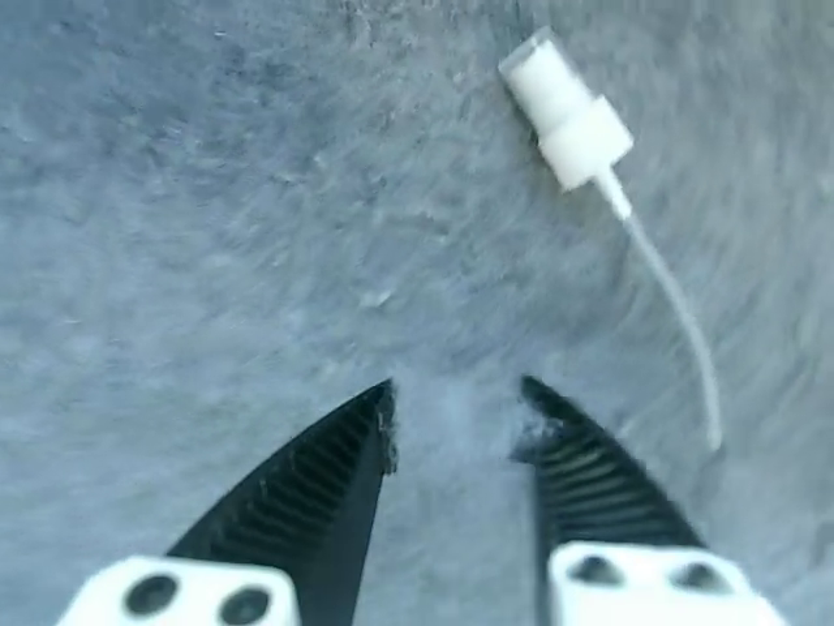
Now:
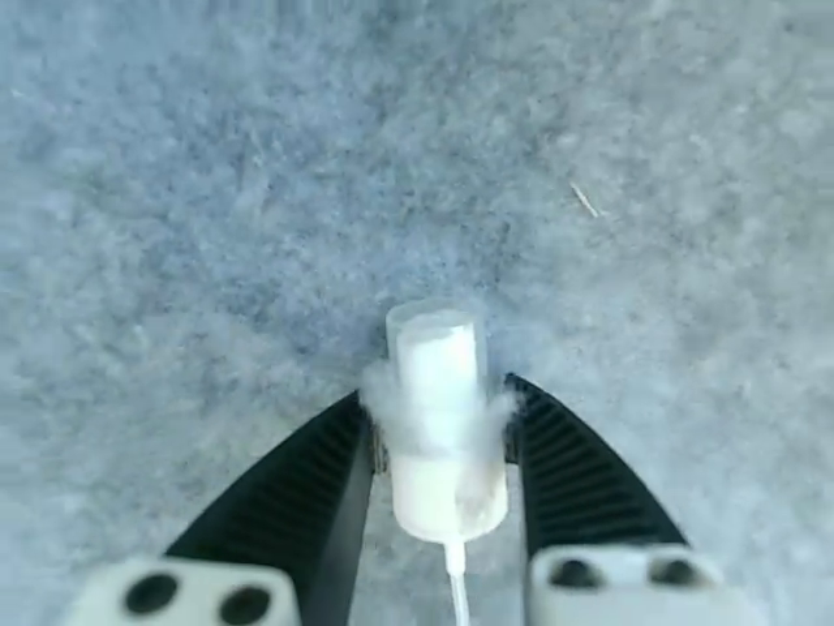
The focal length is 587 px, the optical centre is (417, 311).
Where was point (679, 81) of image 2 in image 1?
out of view
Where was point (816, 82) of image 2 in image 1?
out of view
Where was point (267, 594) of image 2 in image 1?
on the gripper
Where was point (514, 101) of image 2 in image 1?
out of view
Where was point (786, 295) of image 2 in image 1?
out of view
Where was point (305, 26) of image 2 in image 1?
out of view
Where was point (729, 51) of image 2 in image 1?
out of view
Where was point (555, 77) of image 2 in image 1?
out of view
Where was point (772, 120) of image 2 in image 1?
out of view
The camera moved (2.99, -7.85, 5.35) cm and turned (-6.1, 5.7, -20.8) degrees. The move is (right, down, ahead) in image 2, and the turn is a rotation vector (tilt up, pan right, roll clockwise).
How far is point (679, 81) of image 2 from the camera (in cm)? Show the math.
In image 1: out of view, so can't triangulate
Estimated depth: about 11.2 cm
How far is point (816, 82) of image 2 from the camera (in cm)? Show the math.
In image 1: out of view, so can't triangulate
Estimated depth: about 11.3 cm
